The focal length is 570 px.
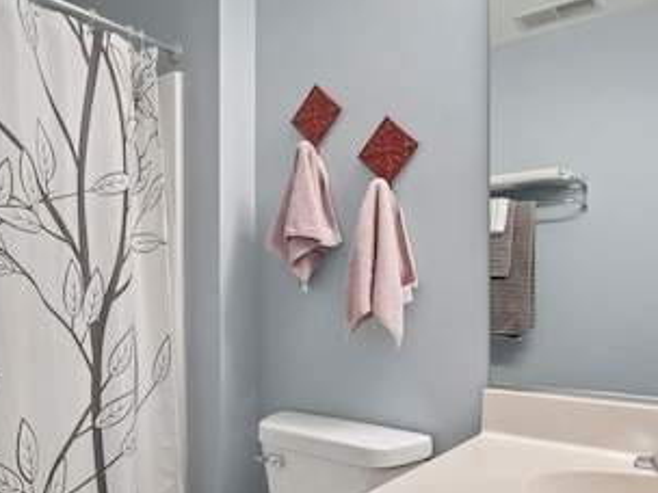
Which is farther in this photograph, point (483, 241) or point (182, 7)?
point (182, 7)

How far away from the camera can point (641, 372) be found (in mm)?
1238

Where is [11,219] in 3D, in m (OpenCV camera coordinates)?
(-0.78, -0.06, 1.35)

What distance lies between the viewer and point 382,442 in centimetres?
139

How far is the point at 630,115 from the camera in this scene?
1.31 meters

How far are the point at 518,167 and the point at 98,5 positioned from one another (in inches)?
65.8

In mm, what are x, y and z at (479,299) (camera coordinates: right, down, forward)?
(358, 137, 1428)

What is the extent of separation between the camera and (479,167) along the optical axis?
1458 millimetres

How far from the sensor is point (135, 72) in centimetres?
171

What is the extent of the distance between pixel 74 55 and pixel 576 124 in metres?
1.27

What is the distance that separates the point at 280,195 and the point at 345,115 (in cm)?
31

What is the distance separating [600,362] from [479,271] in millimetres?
331

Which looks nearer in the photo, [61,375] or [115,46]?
[61,375]

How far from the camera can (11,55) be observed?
141 centimetres

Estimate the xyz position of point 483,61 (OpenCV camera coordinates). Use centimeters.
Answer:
(36, -44, 148)

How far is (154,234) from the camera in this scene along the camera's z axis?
166 cm

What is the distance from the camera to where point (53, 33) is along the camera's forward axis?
4.94 feet

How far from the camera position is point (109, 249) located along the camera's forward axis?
5.06 ft

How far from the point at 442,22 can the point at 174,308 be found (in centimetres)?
108

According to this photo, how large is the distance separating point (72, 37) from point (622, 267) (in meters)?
1.47

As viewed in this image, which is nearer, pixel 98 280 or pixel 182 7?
pixel 98 280
